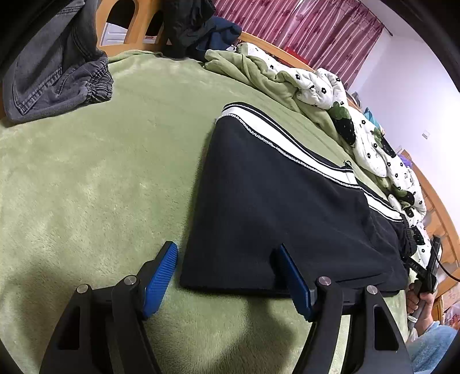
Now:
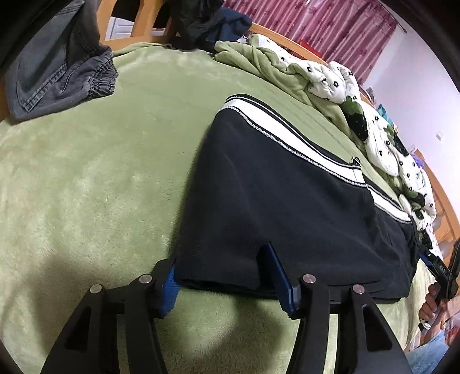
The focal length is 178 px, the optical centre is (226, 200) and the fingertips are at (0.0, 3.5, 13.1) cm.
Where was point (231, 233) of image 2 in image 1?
[243, 236]
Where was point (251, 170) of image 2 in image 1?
[256, 176]
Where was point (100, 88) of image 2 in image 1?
[98, 93]
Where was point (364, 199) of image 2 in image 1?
[359, 200]
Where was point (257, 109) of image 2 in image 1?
[255, 116]
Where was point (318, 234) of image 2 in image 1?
[319, 233]
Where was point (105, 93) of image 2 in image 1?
[102, 98]
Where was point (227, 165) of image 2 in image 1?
[234, 171]
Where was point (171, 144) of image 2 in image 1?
[173, 152]
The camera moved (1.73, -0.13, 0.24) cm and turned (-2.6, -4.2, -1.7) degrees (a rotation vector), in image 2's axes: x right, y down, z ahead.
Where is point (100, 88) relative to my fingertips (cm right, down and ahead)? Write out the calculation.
Same point in image 1: (98, 93)
Lens distortion: too large to triangulate
Estimated depth ≈ 16.5 cm
Right of the camera ≈ -17.9 cm
Down from the camera ≈ -15.8 cm
Offset = (right, down, depth) - fingertips = (-17.9, -15.8, 16.5) - (0.0, 3.5, 13.1) = (-17.9, -19.3, 3.4) cm
Between the fingers? no
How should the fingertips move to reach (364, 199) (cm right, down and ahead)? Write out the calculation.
Same point in image 1: (359, 200)
Lens distortion: too large to triangulate
Estimated depth ≈ 19.9 cm
Right of the camera ≈ 19.9 cm
Down from the camera ≈ -0.1 cm
Offset = (right, down, depth) - fingertips = (19.9, -0.1, 19.9) - (0.0, 3.5, 13.1) = (19.9, -3.6, 6.8) cm
Between the fingers? no
